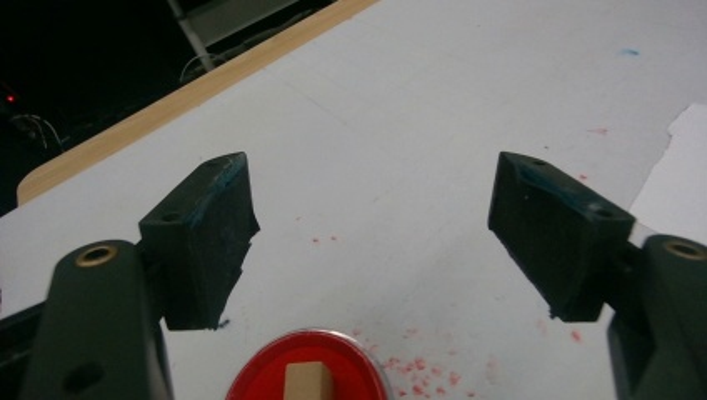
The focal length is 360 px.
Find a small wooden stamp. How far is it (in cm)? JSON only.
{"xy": [302, 382], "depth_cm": 14.1}
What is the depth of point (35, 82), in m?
1.40
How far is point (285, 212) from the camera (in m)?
0.25
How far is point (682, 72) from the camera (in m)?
0.25
